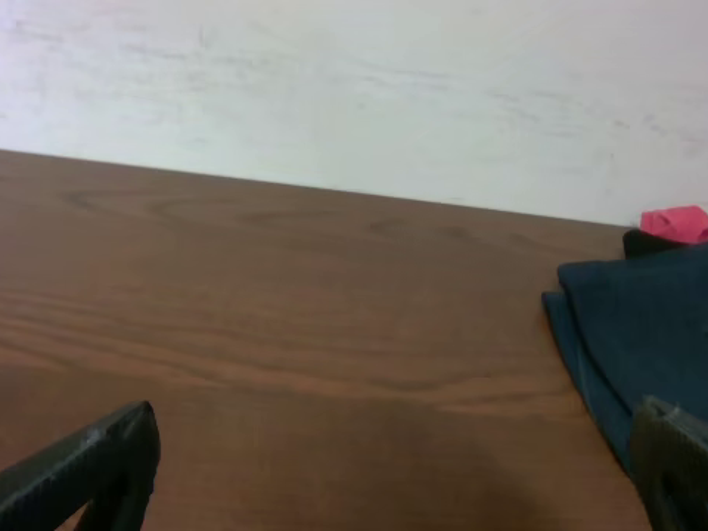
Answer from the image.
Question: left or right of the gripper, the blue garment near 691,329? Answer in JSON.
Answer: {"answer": "right"}

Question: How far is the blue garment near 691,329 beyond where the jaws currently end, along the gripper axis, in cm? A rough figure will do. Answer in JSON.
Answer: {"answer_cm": 24}

